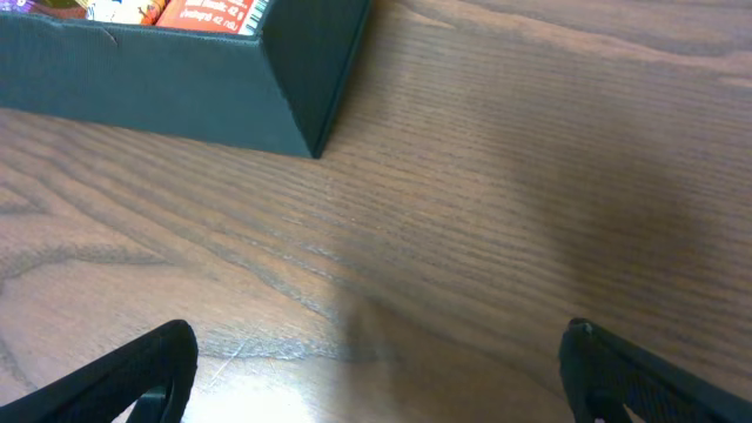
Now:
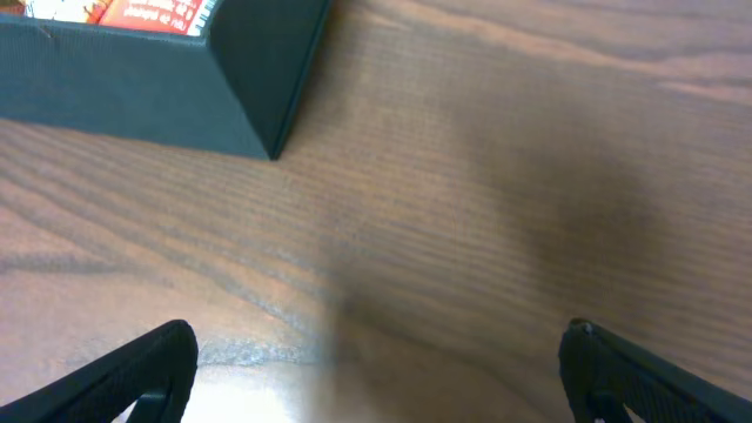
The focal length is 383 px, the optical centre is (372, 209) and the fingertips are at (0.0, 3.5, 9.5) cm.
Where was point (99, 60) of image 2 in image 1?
[156, 60]
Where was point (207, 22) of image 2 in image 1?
[259, 22]
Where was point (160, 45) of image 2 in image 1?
[213, 44]
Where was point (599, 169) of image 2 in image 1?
[651, 170]
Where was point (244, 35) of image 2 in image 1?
[293, 34]
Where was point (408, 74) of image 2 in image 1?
[449, 72]
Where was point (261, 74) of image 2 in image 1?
[306, 73]
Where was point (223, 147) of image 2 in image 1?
[267, 145]
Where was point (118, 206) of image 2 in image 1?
[167, 202]
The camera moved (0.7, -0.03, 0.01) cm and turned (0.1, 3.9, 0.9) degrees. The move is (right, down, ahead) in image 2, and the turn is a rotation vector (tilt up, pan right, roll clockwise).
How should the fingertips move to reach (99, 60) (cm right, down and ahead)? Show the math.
Match in image 1: (156, 60)
Lens distortion: small
Corrected for the turn = (156, 60) rotated by (-0.1, -3.9, -0.9) degrees = (118, 58)
Parallax in x = 118 − 99 = 19 px
Pixels from centre = 118 − 372 = -254 px
Depth = (focal length × move right − pixels from centre × move ahead) / parallax = (383 × 0.7 − (-254) × 0.01) / 19 = (268.1 − (-2.54)) / 19 = 270.64 / 19 = 14.2 cm
Right of the camera ≈ -10.3 cm
Down from the camera ≈ -5.7 cm
Offset = (right, down, depth) − fingertips = (-10.3, -5.7, 14.2) − (0.0, 3.5, 9.5) = (-10.3, -9.2, 4.7) cm
Would closing now pinch that exact spot? no
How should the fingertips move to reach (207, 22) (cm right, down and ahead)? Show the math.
Match in image 1: (259, 22)
Lens distortion: small
Corrected for the turn = (259, 22) rotated by (-0.1, -3.9, -0.9) degrees = (227, 21)
Parallax in x = 227 − 207 = 20 px
Pixels from centre = 227 − 372 = -145 px
Depth = (focal length × move right − pixels from centre × move ahead) / parallax = (383 × 0.7 − (-145) × 0.01) / 20 = (268.1 − (-1.45)) / 20 = 269.55 / 20 = 13.5 cm
Right of the camera = (x − centre x) × depth / focal length = (207 − 372) × 13.5 / 383 = -5.8 cm
Down from the camera = (y − centre y) × depth / focal length = (22 − 209) × 13.5 / 383 = -6.6 cm
Offset = (right, down, depth) − fingertips = (-5.8, -6.6, 13.5) − (0.0, 3.5, 9.5) = (-5.8, -10.1, 4.0) cm
Would closing now pinch that exact spot? no
